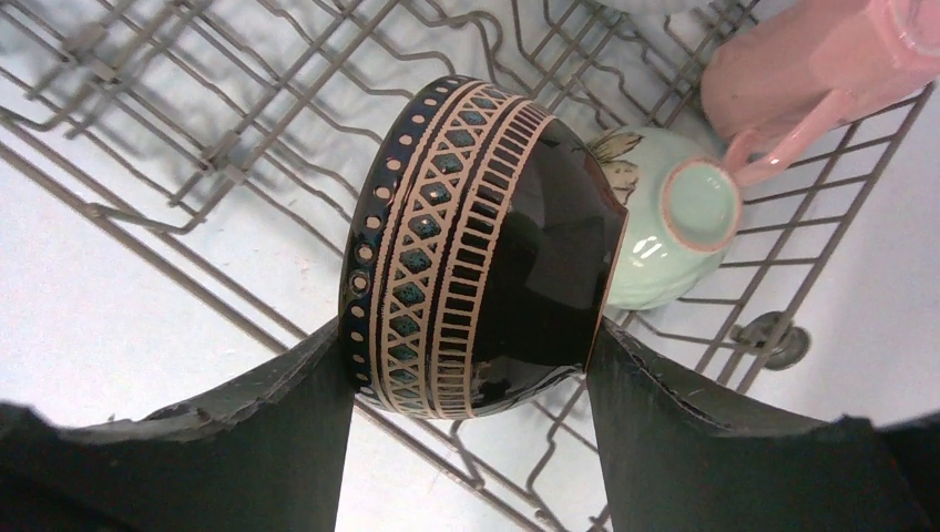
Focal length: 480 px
the dark brown bowl at (491, 216) → the dish rack at (226, 102) length: 22.5 cm.
width (the dark brown bowl at (491, 216)): 6.5 cm.
the dark brown bowl at (491, 216) depth estimate: 10.8 cm.
